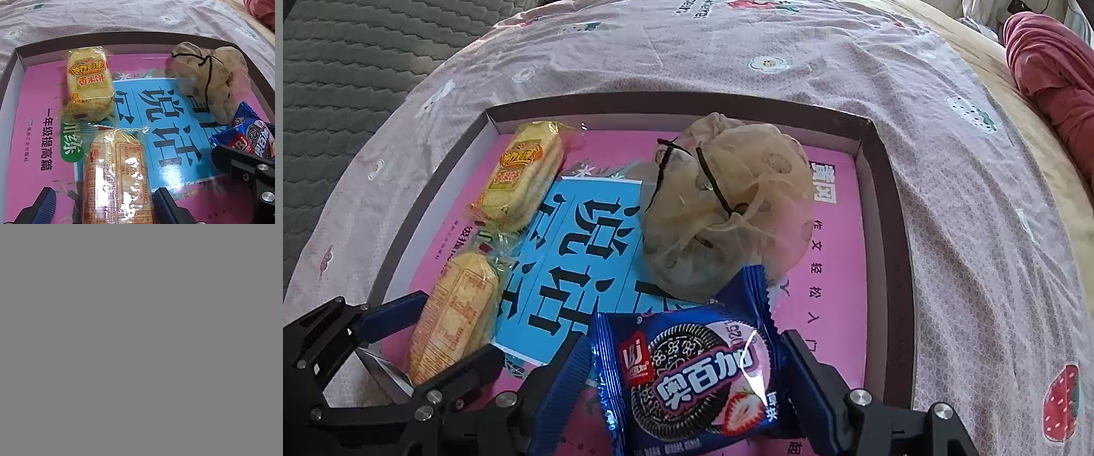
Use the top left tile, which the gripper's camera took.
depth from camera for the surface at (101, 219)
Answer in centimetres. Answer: ~8.2 centimetres.
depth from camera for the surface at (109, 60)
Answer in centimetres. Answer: ~20.7 centimetres.
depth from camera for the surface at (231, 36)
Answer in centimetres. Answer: ~31.2 centimetres.
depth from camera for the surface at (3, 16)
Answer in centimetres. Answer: ~30.0 centimetres.
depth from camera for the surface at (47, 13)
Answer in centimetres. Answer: ~29.1 centimetres.
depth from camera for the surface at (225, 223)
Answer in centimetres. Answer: ~11.2 centimetres.
